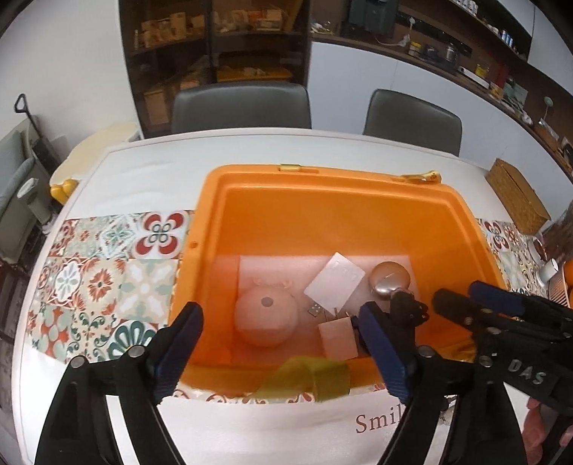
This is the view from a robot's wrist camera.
Who's farther from the camera here, the point at (285, 329) or the point at (176, 91)? -> The point at (176, 91).
Is the point at (433, 278) more distant from the camera than 100 mm? Write 1 for yes and 0 for no. -> 1
I need to know which is nearer the camera, the point at (293, 377) or the point at (99, 291). -> The point at (293, 377).
Depth of the point at (288, 91) from the viewer? -> Roughly 534 mm.
How far does the point at (114, 340) lie from the point of view of this shot? -> Roughly 226 mm.
Not the pixel distance, the real one: how far is the point at (433, 278) from the point at (285, 329)? -> Roughly 207 mm.
Work out how far the point at (293, 377) is from the point at (288, 91). -> Roughly 624 mm.
Distance of the point at (114, 340) relative to the point at (176, 91)? -> Roughly 1229 mm.
